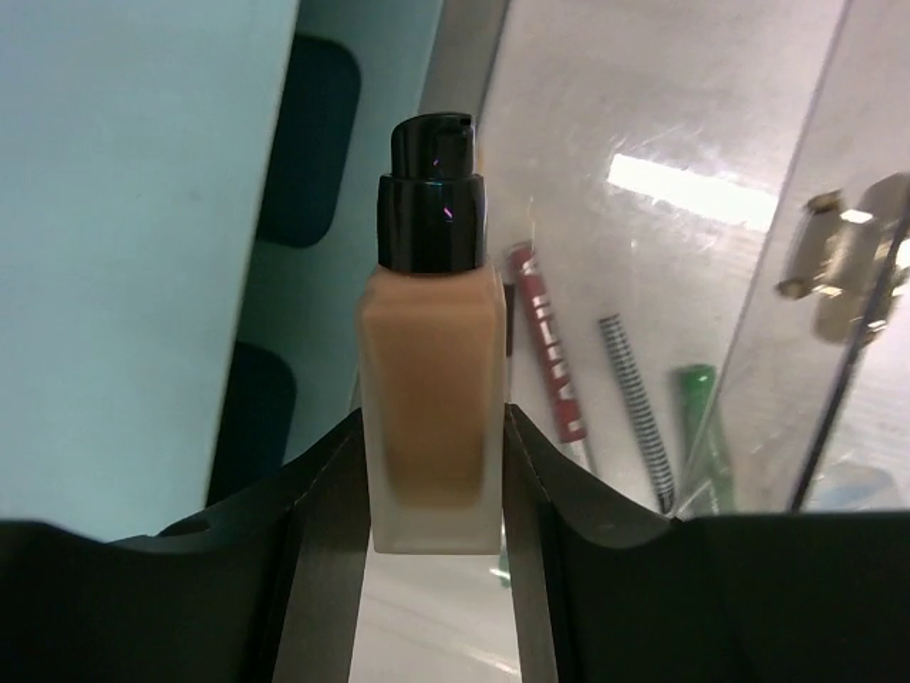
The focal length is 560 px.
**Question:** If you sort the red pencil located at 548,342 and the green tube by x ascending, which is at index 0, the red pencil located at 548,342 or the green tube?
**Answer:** The red pencil

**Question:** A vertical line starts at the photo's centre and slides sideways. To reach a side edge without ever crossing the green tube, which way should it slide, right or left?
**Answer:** Left

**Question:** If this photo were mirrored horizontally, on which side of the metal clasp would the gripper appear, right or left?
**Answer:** Right

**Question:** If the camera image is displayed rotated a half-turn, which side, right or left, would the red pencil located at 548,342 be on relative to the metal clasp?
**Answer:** Right

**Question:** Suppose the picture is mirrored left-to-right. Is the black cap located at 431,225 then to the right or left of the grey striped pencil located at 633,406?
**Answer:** Right

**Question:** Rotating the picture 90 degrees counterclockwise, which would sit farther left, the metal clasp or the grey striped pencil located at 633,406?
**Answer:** The metal clasp

